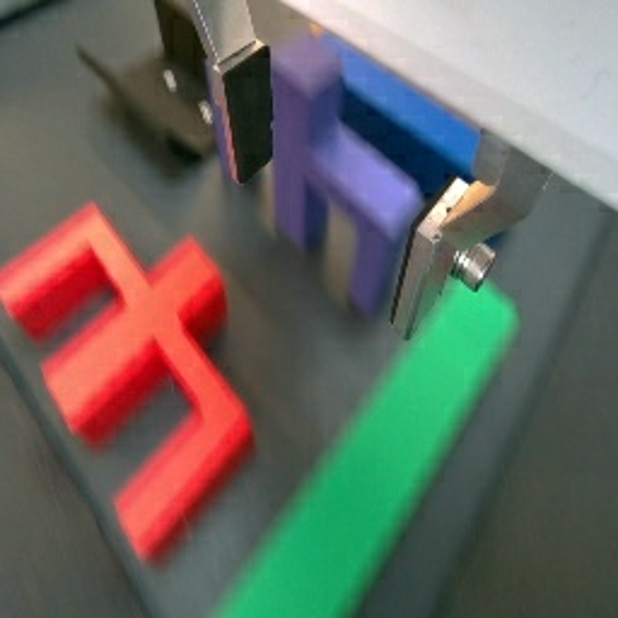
Tell which is farther away: the spot at pixel (x=15, y=124) or the spot at pixel (x=358, y=184).
the spot at pixel (x=15, y=124)
Where along the depth axis is the spot at pixel (x=570, y=525), counting from the camera?
approximately 17.3 cm
From the camera, how far is the spot at pixel (x=266, y=310)?
approximately 25.7 cm
Kindly provide the distance between the spot at pixel (x=15, y=124) and the spot at pixel (x=259, y=78).
approximately 30.9 cm
For the log: distance between the spot at pixel (x=266, y=310) and the spot at pixel (x=570, y=525)?
approximately 18.6 cm
What's the depth to the spot at pixel (x=266, y=213)?
approximately 29.3 cm
Which is further into the scene, the spot at pixel (x=259, y=78) or the spot at pixel (x=27, y=76)?
the spot at pixel (x=27, y=76)
